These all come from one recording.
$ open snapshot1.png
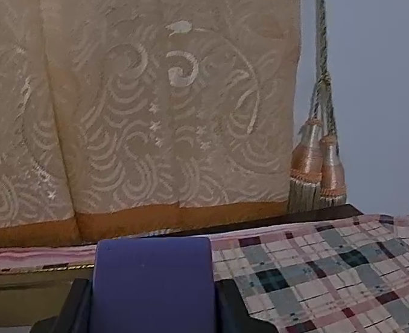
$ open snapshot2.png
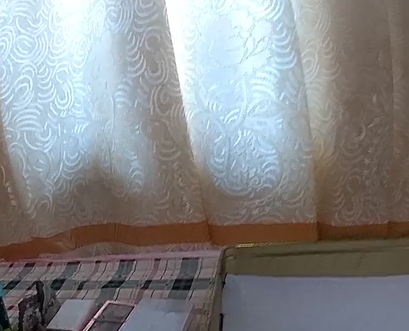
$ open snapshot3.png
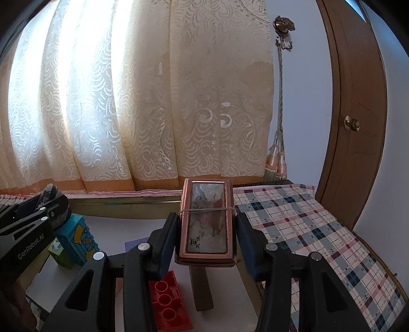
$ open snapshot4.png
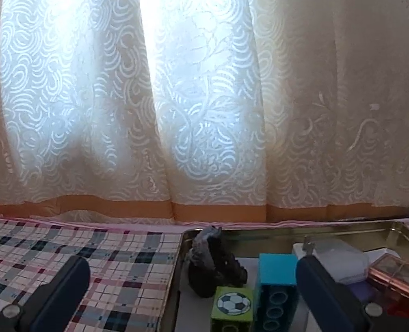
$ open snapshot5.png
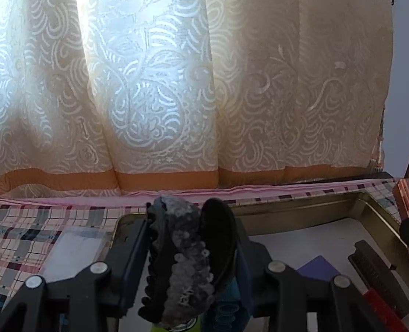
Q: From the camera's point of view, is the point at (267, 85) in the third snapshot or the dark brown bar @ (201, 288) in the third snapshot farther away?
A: The point at (267, 85) in the third snapshot.
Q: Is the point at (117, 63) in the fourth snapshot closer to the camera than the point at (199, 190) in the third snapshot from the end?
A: Nope.
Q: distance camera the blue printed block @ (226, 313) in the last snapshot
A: 116 millimetres.
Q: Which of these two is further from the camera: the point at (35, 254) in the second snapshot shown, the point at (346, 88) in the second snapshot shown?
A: The point at (35, 254) in the second snapshot shown.
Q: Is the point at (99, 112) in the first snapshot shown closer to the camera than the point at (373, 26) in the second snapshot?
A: Yep.
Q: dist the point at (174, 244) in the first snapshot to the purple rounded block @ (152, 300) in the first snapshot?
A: 21 millimetres.
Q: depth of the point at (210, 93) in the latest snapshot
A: 256 millimetres.
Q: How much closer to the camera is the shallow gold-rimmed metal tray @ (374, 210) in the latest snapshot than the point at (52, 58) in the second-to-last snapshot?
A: 118 millimetres.
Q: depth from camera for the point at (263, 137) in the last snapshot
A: 300 millimetres.
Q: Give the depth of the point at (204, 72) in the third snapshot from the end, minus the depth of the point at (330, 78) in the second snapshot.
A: -130 millimetres.
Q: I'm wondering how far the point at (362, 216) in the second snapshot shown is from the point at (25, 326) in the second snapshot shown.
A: 421 millimetres.
